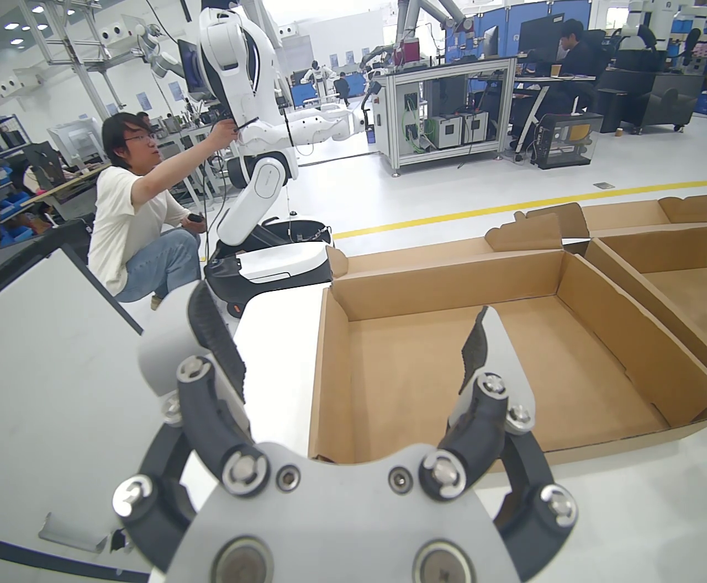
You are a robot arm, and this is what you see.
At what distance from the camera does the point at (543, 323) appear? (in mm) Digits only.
320

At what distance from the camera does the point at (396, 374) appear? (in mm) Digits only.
305

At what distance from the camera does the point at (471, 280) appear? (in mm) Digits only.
353

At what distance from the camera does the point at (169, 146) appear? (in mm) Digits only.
2878

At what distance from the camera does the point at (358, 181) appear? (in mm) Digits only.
2979

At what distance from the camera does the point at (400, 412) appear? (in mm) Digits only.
270

